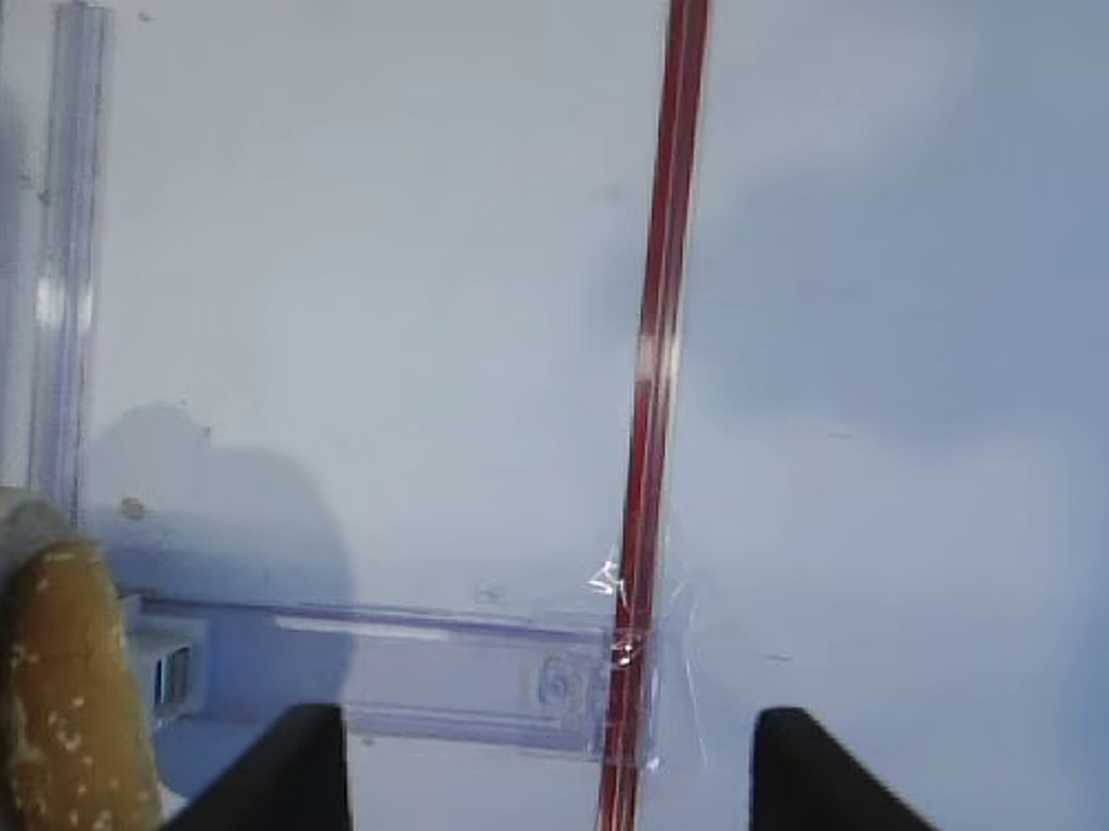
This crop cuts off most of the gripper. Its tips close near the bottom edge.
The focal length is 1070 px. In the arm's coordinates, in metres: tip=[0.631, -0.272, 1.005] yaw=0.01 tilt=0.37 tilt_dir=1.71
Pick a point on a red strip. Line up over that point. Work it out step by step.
Red strip: at (630, 675)
Going straight down, the gripper lands at: (579, 601)
Offset right in the picture ≈ 0.015 m
Offset up in the picture ≈ -0.021 m
Picture right, in the arm's axes = (cos(yaw), sin(yaw)) = (cos(0.01), sin(0.01)) = (1.000, 0.010)
Picture up, in the arm's axes = (-sin(yaw), cos(yaw)) = (-0.010, 1.000)
Move = offset right × picture right + offset up × picture up = 0.015 × (1.000, 0.010) + (-0.021) × (-0.010, 1.000) = (0.015, -0.021) m
Goal = tip + move = (0.631, -0.272) + (0.015, -0.021) = (0.646, -0.293) m
Distance to move = √(0.015² + (-0.021)²) = 0.026 m
Lined up before moving (within 0.02 m)? 0.026 ≥ 0.02, so no
